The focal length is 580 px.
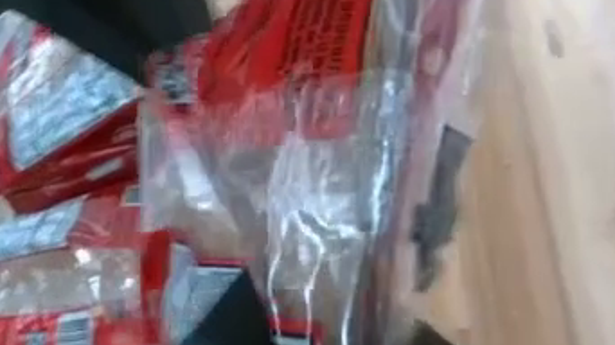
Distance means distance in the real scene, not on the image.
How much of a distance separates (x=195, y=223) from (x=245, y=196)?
0.01 metres

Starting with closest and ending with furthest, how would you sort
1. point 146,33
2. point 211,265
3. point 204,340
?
1. point 204,340
2. point 211,265
3. point 146,33

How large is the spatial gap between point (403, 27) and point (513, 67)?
0.596 feet

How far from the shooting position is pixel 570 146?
0.754ft

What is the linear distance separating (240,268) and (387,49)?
0.04 meters

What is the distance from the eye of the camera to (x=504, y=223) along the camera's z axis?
0.766 feet

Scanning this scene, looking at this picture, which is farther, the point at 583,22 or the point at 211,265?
the point at 583,22

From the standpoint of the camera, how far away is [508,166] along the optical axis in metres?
0.24

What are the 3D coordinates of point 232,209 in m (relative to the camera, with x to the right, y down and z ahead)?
(-0.012, 0.006, 0.094)

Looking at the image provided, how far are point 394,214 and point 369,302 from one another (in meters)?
0.01

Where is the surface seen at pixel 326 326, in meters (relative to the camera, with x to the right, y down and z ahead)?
(0.002, 0.020, 0.078)

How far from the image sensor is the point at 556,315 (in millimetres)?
216

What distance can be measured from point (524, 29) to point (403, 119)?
0.19 meters

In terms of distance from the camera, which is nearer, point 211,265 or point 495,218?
point 211,265

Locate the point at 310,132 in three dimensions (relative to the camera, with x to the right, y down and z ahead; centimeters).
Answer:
(0.0, -0.6, 8.5)

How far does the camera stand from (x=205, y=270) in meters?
0.10

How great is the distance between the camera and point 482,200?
240 mm

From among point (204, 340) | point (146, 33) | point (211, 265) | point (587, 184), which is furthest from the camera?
point (587, 184)

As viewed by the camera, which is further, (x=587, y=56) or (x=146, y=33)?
(x=587, y=56)

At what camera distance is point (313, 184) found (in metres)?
0.08

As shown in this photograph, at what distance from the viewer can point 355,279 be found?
7.8 cm

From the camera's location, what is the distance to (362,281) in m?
0.08
